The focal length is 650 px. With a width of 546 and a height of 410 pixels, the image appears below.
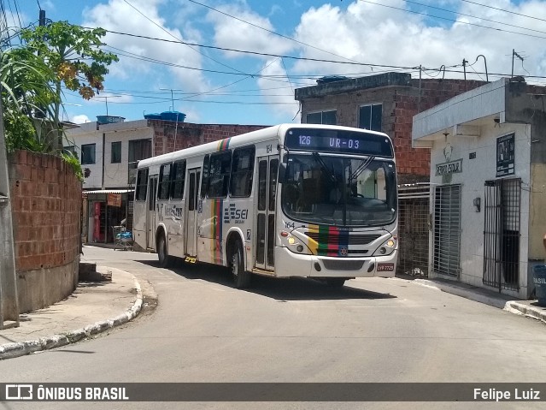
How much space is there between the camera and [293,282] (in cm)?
1664

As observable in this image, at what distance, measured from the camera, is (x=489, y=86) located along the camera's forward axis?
568 inches

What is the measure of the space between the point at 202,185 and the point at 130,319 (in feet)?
22.1

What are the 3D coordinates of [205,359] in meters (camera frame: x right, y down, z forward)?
(-0.81, 1.85, 7.75)

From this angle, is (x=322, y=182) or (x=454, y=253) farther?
(x=454, y=253)

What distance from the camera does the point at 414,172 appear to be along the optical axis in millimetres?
26582

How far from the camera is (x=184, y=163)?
18639mm

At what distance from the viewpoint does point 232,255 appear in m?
15.3

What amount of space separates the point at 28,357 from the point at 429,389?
15.8ft

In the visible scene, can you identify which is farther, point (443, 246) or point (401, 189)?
point (401, 189)

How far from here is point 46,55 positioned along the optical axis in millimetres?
12966

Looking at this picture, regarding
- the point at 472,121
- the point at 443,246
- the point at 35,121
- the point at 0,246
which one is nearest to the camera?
the point at 0,246

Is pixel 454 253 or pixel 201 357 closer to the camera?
pixel 201 357

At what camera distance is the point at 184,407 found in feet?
19.0

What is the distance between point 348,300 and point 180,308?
11.3ft

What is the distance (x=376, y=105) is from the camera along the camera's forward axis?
27.0m

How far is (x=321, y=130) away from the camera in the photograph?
13.2m

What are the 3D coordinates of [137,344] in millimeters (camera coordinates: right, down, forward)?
(-1839, 1885, 8780)

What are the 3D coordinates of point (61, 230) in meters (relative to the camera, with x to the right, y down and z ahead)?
(-3.91, 0.48, 12.03)

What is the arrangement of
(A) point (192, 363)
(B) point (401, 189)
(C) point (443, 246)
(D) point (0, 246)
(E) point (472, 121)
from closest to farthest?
(A) point (192, 363) < (D) point (0, 246) < (E) point (472, 121) < (C) point (443, 246) < (B) point (401, 189)

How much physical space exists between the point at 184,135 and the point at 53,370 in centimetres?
3043

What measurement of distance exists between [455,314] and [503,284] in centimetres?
317

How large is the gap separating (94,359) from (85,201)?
112ft
